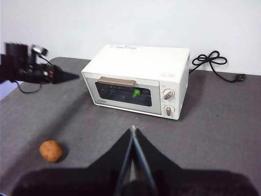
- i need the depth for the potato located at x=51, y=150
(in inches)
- 24.3 in.
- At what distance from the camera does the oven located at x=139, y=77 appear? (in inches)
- 23.6 in.
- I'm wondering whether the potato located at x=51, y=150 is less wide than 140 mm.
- Yes.
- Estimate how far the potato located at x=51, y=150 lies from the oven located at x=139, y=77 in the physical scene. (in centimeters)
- 38.1 cm.
